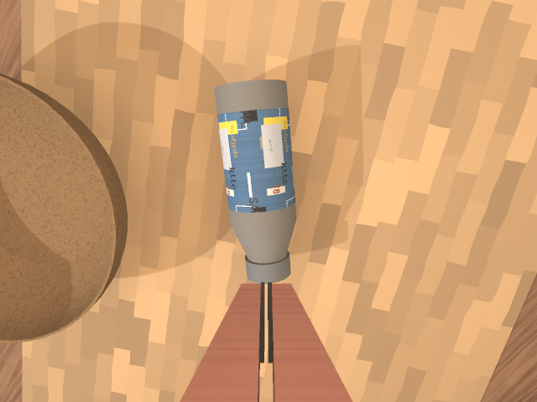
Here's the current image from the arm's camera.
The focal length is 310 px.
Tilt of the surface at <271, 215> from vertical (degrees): 71
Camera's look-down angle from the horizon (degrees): 76
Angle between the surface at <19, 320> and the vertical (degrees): 18
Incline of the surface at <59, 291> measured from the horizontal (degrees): 43
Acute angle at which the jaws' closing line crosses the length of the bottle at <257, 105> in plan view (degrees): 85
